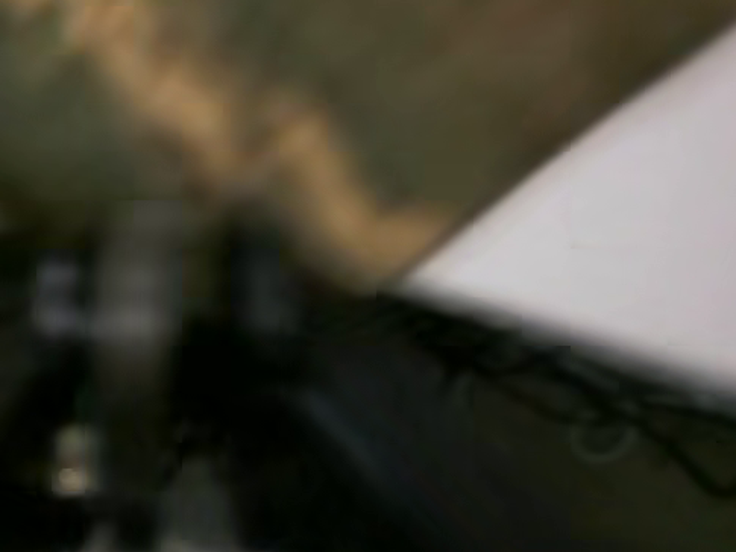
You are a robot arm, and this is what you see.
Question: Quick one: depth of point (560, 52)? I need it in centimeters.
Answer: 13.6 centimeters

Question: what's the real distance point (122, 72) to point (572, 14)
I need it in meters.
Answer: 0.078 meters

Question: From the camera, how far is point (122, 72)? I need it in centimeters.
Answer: 15.4 centimeters

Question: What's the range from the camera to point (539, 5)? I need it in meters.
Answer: 0.136 meters

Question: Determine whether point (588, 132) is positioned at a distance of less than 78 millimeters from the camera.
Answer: nope

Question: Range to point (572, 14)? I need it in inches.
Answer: 5.3 inches

